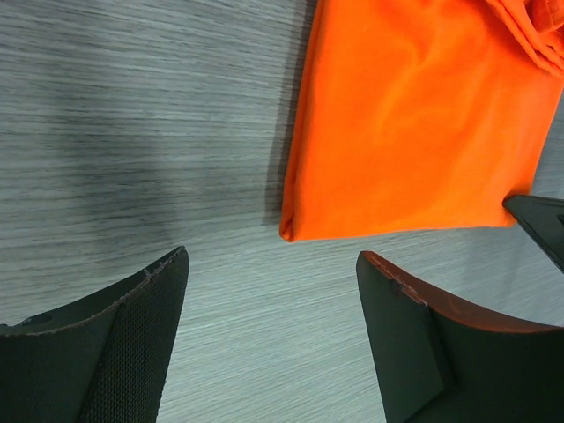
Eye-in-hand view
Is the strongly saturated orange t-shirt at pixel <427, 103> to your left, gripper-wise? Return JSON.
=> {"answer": false}
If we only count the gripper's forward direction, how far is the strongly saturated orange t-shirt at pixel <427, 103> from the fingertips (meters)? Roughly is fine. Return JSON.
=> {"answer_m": 0.09}
